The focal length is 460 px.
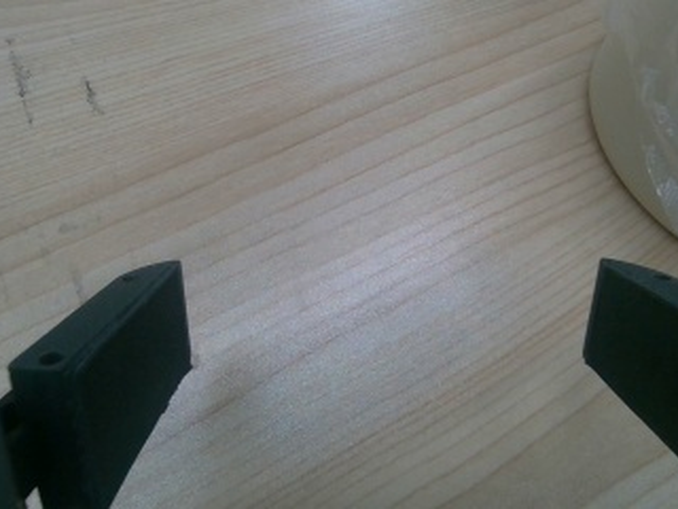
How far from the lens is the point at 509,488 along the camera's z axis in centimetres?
11.8

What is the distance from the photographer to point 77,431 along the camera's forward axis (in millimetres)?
61

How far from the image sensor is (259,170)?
151mm

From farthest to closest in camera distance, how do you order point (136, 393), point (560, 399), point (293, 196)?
1. point (293, 196)
2. point (560, 399)
3. point (136, 393)

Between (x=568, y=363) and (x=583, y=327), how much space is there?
1.3 centimetres

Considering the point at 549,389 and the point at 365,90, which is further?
the point at 365,90

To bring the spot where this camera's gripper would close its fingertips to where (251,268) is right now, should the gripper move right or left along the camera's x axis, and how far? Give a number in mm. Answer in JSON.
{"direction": "left", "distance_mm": 36}

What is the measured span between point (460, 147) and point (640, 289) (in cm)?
9.1

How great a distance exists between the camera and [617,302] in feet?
0.28

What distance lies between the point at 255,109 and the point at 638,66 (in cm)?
11.7

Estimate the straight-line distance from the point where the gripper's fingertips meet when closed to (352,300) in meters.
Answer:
0.02

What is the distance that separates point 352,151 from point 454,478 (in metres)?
0.10

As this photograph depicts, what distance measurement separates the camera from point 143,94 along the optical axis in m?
0.16

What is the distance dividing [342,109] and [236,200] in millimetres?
51

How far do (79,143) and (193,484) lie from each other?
0.11 metres

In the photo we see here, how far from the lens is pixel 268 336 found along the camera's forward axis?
130 mm

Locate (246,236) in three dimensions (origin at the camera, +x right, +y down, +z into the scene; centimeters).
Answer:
(-2.8, -0.6, 14.2)

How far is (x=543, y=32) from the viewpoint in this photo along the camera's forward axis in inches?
7.26

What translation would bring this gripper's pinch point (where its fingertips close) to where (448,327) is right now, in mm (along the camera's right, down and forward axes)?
(22, 14, 20)

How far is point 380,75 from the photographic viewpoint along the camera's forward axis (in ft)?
0.56

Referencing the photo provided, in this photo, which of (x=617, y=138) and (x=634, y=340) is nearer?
(x=634, y=340)

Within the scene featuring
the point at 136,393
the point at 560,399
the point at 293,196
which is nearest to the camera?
the point at 136,393

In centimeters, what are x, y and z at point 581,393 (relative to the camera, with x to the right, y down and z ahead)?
(6.8, 3.9, 12.8)

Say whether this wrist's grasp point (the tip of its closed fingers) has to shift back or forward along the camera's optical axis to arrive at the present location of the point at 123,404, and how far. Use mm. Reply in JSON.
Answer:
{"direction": "back", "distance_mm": 41}

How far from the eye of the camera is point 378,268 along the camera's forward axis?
0.14m

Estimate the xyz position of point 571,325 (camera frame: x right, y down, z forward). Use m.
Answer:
(0.069, 0.021, 0.136)
